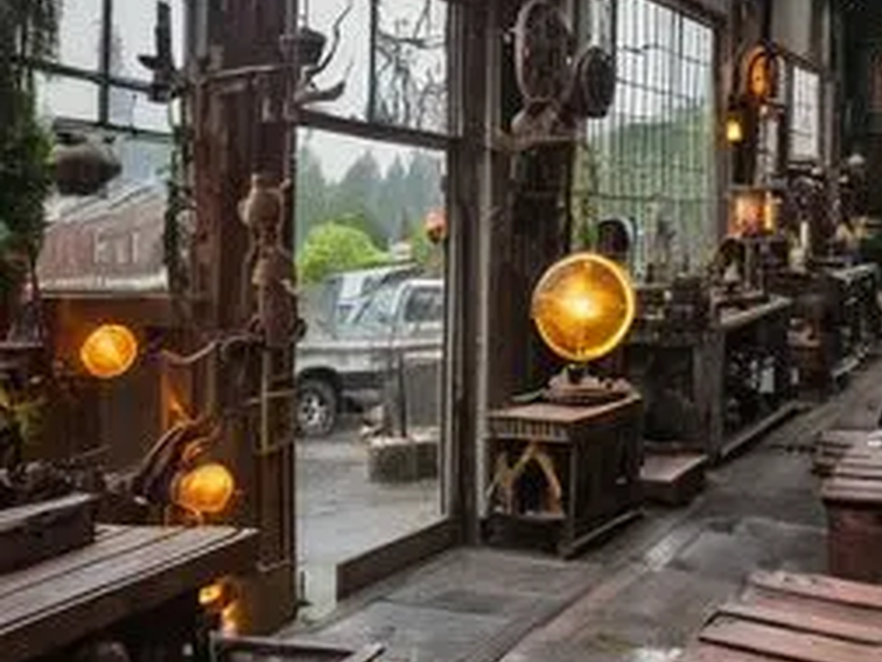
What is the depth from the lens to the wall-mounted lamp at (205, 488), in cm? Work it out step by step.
Edges: (173, 492), (236, 492)
Real size across the line of sight ≈ 26.6 cm
Size in pixels = 236 − 173 = 63 px
Focal length ≈ 1110 px
Distance = focal length × real size / size in pixels = 1110 × 26.6 / 63 = 468.7 cm
